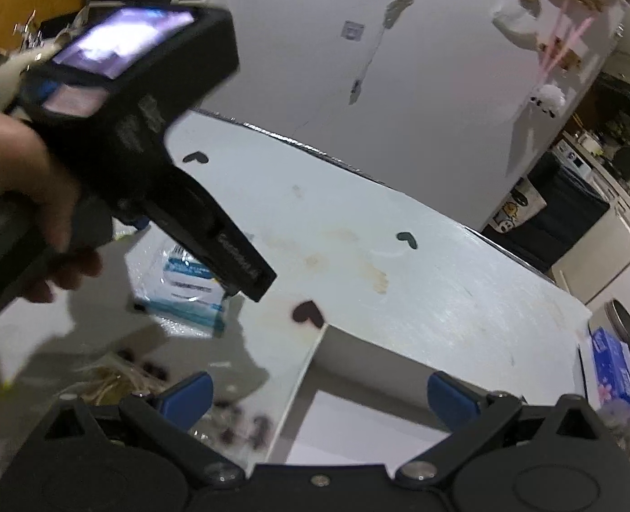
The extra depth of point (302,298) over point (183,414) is 18 cm.
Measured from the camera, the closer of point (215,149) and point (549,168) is point (215,149).
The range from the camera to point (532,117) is 81 cm.
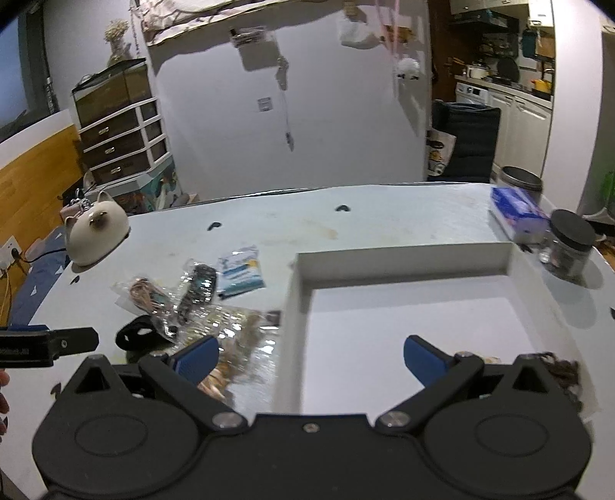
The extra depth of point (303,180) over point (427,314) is 92 cm.
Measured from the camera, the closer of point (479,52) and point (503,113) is point (503,113).
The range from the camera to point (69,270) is 51 cm.
